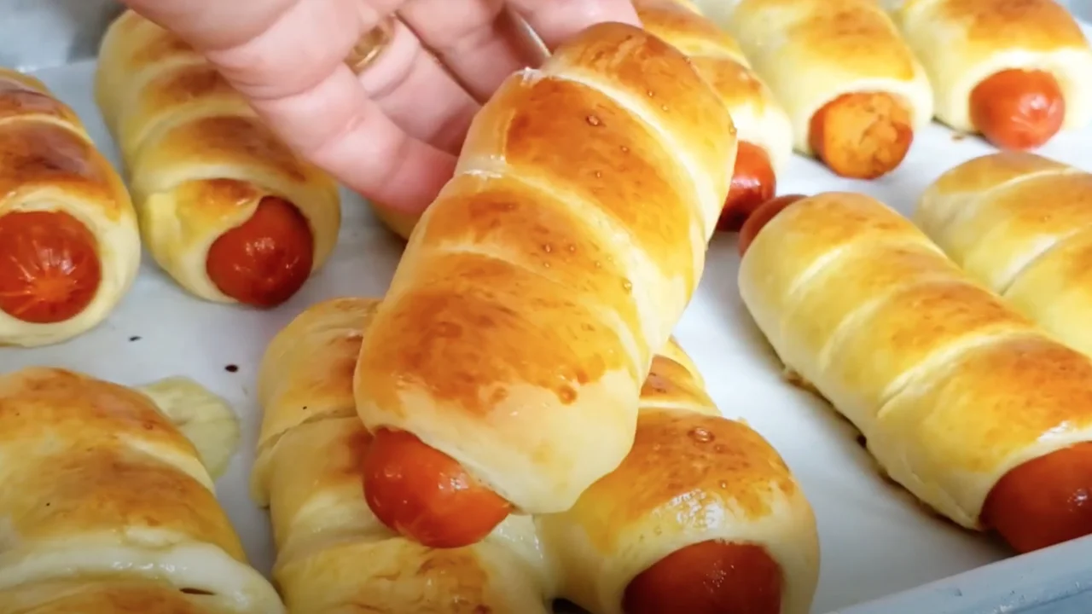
<question>How far away from the viewer does the hot dog sausage near (708,582) sit (m)?</question>
<answer>0.274</answer>
